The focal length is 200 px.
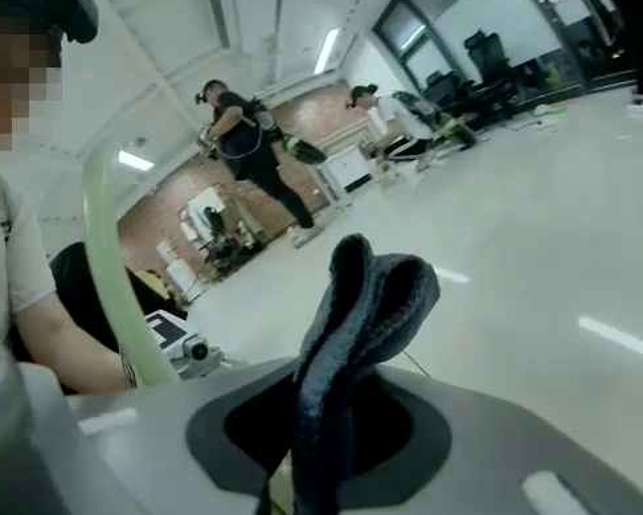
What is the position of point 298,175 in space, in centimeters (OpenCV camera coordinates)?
(-49.6, -174.9, 408.9)

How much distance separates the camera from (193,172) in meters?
3.626

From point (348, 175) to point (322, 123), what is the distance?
1489 mm

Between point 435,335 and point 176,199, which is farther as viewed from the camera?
point 176,199

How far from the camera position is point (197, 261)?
12.171ft

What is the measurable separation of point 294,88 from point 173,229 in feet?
13.393

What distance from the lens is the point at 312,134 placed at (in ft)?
13.284

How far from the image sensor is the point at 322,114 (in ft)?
13.232

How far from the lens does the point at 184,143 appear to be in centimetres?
350.6

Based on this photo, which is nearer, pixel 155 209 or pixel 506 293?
pixel 506 293

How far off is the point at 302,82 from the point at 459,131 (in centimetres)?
416.8

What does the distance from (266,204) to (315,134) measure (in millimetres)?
1923

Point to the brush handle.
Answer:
(107, 281)

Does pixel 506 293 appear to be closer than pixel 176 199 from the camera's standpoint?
Yes

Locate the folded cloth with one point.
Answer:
(359, 322)

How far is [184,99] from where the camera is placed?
2.482m

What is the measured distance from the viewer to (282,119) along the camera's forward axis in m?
3.912

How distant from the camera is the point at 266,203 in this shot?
392.9 centimetres

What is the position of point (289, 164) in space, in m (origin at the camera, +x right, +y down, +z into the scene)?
(-0.695, -1.979, 4.045)
